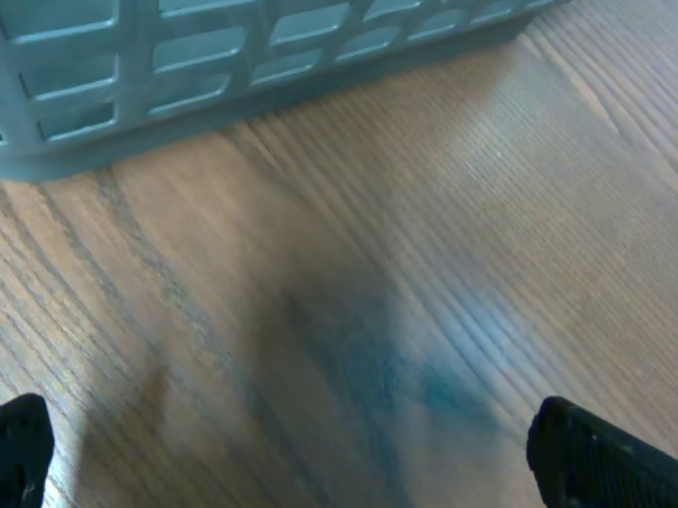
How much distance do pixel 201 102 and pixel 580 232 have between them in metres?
0.20

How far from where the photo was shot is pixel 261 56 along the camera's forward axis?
0.16 m

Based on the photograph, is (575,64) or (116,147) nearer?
(116,147)

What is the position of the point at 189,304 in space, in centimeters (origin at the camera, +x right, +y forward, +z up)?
(-5.6, 18.4, -1.9)

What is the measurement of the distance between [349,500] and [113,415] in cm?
8.7

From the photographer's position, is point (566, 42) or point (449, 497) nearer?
point (449, 497)

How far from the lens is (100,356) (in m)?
0.17

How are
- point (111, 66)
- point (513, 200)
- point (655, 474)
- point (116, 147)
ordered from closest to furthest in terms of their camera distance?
point (655, 474), point (111, 66), point (116, 147), point (513, 200)

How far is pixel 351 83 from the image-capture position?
0.24 m

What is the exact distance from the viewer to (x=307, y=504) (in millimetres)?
175

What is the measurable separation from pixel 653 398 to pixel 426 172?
145 mm

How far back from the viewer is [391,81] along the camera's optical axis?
257 millimetres

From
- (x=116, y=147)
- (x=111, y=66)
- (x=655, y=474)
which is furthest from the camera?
(x=116, y=147)

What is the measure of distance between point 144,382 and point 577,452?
0.14 meters

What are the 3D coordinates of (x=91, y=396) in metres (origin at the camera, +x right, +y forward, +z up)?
(-0.083, 0.161, -0.048)

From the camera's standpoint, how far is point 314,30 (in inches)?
6.52

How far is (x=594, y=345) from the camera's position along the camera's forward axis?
243mm

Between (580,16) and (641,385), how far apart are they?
0.752ft

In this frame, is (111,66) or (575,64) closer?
(111,66)

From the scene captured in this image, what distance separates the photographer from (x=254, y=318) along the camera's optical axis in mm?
191

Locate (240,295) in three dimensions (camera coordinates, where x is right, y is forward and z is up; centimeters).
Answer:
(-3.8, 19.2, -1.6)

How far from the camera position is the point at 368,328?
20.6 cm

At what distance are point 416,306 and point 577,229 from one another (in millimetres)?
104
